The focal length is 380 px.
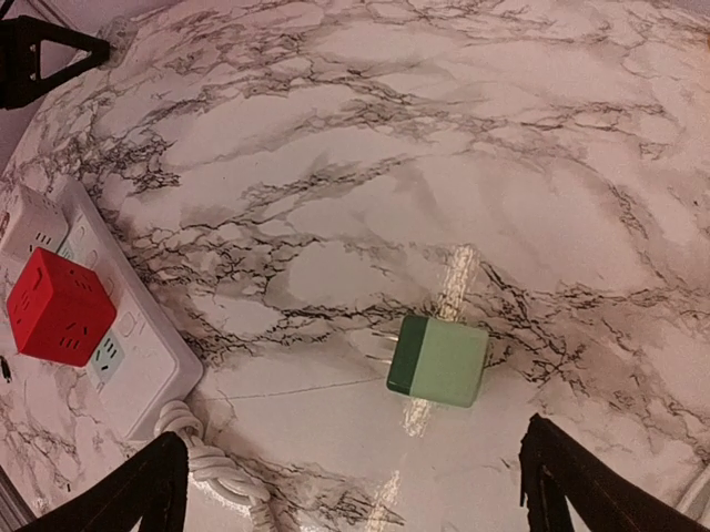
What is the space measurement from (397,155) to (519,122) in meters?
0.091

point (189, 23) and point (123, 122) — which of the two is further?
point (189, 23)

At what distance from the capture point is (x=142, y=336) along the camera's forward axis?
0.231m

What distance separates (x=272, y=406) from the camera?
0.731 ft

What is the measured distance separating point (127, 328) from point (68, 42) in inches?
8.61

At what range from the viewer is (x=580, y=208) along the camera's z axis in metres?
0.205

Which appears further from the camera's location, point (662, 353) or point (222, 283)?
point (222, 283)

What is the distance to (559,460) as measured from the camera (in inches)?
2.85

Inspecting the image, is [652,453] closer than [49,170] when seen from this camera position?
Yes

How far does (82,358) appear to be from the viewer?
235 mm

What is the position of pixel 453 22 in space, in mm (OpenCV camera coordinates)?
(95, -214, 286)

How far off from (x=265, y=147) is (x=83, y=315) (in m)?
0.188

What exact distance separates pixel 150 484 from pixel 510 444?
177 millimetres

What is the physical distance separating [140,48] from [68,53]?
1.283 feet

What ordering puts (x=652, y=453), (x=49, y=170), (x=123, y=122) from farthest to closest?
(x=49, y=170), (x=123, y=122), (x=652, y=453)

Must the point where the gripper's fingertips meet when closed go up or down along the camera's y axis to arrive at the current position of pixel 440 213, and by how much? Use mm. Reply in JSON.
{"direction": "up", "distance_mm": 83}

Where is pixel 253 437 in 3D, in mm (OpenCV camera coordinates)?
(-58, 109, 219)

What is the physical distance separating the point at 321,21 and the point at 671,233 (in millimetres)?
358

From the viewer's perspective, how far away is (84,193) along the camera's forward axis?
0.340m

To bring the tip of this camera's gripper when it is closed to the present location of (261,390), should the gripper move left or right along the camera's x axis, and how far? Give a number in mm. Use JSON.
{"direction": "left", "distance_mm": 54}

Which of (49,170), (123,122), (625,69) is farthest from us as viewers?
(49,170)

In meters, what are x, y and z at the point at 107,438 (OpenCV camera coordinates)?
(-0.197, 0.144, 0.251)

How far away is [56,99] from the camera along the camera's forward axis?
0.515 meters

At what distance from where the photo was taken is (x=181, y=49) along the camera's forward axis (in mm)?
403

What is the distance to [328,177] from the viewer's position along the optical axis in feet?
0.869

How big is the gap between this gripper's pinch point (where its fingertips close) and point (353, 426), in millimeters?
119

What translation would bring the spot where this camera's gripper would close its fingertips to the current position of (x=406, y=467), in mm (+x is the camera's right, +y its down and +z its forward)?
(32, 60, 96)
